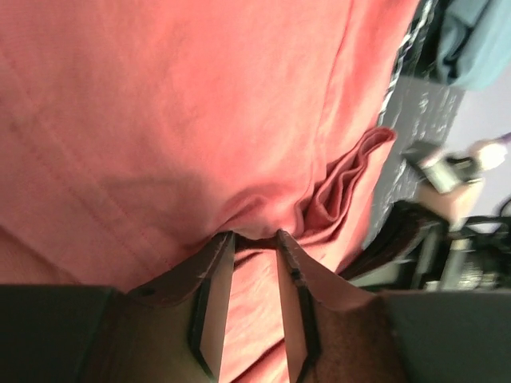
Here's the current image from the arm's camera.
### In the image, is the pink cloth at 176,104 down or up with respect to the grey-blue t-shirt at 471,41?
down

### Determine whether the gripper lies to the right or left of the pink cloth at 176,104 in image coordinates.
right

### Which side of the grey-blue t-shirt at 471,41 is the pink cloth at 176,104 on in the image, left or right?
left

